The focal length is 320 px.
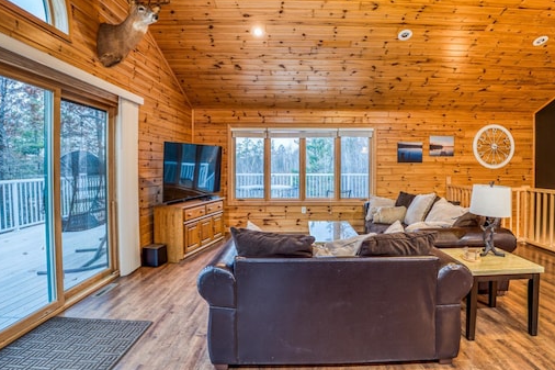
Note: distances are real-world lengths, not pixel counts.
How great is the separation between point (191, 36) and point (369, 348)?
166 inches

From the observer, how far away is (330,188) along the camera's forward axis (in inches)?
243

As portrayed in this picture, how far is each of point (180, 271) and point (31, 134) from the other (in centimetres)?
222

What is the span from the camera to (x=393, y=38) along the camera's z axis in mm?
4187

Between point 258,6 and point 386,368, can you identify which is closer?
point 386,368

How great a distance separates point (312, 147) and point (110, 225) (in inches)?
144

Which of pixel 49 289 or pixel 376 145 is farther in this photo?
pixel 376 145

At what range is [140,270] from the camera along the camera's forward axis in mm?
4281

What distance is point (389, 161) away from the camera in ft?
19.5

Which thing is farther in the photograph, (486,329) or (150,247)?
(150,247)

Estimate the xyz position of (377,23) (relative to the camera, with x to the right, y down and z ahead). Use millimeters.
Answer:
(1321, -2114, 3940)

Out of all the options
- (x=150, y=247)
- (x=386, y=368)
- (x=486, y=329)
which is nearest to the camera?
(x=386, y=368)

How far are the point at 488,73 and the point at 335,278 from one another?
480 centimetres

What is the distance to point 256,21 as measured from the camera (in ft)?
13.1

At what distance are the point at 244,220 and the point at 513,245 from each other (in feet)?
14.5

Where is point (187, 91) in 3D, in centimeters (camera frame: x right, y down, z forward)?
(-156, -164, 558)

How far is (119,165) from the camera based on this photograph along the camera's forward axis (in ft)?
12.7

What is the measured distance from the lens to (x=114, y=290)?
3.64 meters

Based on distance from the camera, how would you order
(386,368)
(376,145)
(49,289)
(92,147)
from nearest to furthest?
(386,368) → (49,289) → (92,147) → (376,145)

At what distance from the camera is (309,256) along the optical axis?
6.90 feet

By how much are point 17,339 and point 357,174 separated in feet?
17.0

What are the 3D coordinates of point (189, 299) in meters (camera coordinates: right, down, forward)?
(-0.89, 1.16, 3.37)

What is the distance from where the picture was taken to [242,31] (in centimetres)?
419
